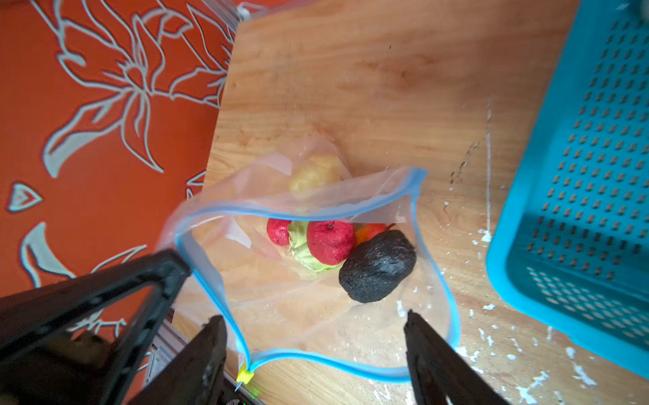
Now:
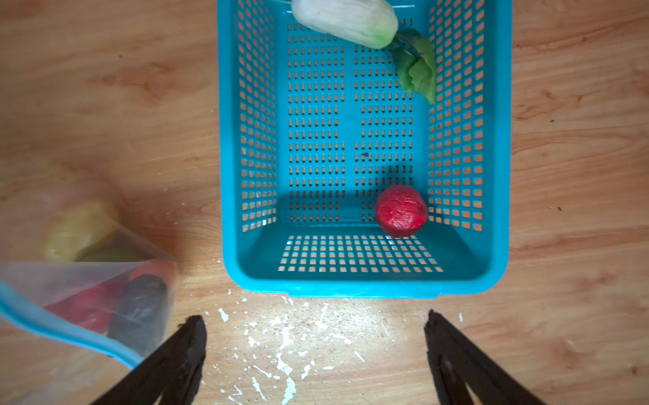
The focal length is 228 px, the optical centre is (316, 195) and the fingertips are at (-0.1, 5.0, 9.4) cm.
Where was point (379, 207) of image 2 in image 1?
out of view
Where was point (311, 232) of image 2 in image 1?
[562, 277]
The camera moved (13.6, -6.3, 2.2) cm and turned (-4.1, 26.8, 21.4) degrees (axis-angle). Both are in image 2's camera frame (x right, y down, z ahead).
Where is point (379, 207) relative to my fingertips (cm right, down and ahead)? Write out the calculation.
Match in image 1: out of view, so can't triangulate
Depth ≈ 27.0 cm
Right of the camera = (x − centre x) × depth ÷ focal length = (379 − 316) × 27.0 ÷ 228 = 7.5 cm
Down from the camera = (y − centre y) × depth ÷ focal length = (207 − 195) × 27.0 ÷ 228 = 1.4 cm
From the fingertips = (right, down, depth) − fingertips = (7.5, 1.4, 27.0) − (-0.1, 5.0, 9.4) = (7.6, -3.6, 17.6) cm
If I closed now, would that point be between the fingertips? no
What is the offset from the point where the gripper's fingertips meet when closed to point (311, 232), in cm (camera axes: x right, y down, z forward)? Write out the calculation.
Match in image 1: (562, 277)
Lens distortion: small
With the camera's turn undone = (562, 277) rotated by (4.1, -26.8, -21.4) degrees = (407, 188)
Disparity in x = 407 − 311 = 96 px
Pixels from centre = 407 − 316 = 91 px
Depth = (focal length × move right − pixels from centre × move ahead) ÷ disparity = (228 × 13.6 − 91 × 2.2) ÷ 96 = (3100.8 − 200.2) ÷ 96 = 2900.6 ÷ 96 = 30.2 cm
Right of the camera ≈ -0.7 cm
Down from the camera ≈ 4.6 cm
From the fingertips = (right, down, depth) − fingertips = (-0.7, 4.6, 30.2) − (-0.1, 5.0, 9.4) = (-0.6, -0.4, 20.8) cm
If I closed now, would that point be between the fingertips? no
